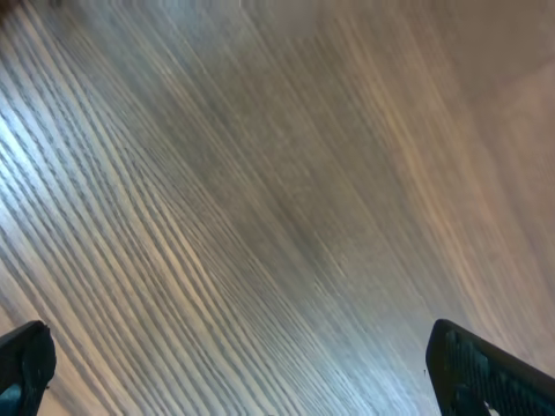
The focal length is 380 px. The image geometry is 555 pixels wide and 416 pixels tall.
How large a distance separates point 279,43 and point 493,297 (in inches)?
7.77

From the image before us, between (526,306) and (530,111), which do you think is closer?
(530,111)

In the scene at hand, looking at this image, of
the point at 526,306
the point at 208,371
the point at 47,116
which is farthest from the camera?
the point at 526,306

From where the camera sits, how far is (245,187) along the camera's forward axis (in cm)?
20.5

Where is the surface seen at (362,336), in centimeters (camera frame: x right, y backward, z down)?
(5.1, -23.5, 7.9)

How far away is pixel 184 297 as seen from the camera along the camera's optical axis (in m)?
0.214

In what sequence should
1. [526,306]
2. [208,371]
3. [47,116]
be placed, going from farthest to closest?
1. [526,306]
2. [208,371]
3. [47,116]

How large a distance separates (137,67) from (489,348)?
0.184 m

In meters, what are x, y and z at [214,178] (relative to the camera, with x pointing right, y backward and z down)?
(-0.035, -0.202, -0.016)

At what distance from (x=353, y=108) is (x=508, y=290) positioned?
150mm

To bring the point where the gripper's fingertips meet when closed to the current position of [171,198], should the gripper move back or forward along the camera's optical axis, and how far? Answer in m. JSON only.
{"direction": "forward", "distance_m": 0.106}

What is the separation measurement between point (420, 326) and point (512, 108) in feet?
0.447

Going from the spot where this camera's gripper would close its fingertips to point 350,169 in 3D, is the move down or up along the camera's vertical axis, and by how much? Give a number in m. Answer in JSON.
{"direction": "up", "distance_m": 0.055}

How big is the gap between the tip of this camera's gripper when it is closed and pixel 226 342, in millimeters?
139

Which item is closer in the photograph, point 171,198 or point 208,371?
point 171,198

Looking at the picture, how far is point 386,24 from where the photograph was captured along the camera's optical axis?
0.198m

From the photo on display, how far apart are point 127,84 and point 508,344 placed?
0.907 ft

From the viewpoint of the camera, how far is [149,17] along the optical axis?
180 millimetres

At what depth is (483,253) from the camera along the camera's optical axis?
235 millimetres

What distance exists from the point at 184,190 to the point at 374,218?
0.108m

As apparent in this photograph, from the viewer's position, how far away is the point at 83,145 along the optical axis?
0.188 m

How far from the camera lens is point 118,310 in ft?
0.688

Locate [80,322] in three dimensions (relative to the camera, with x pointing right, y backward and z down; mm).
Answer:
(-115, -208, 67)

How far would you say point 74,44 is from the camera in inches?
6.98

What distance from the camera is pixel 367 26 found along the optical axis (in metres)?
0.197

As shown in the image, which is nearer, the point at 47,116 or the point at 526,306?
the point at 47,116

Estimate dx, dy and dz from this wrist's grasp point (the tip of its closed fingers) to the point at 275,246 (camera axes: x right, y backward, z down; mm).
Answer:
(9, -120, -12)
